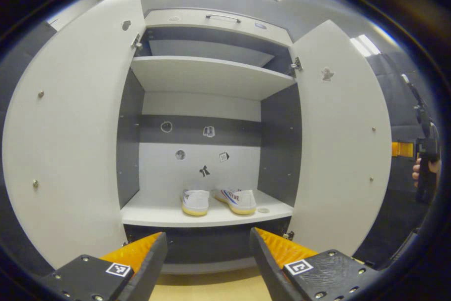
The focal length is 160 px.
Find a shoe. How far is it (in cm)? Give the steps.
Location: (194, 196)
Opposite edges: (182, 201), (208, 203)
Size in the image = sqrt((208 - 182)**2 + (203 - 201)**2) = 26 px
True size ~ 7.1 cm
Distance = focal length * true size / size in the image = 160 * 7.1 / 26 = 43.7 cm
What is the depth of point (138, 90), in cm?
49.0
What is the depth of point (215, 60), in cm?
37.3
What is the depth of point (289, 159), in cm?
48.3
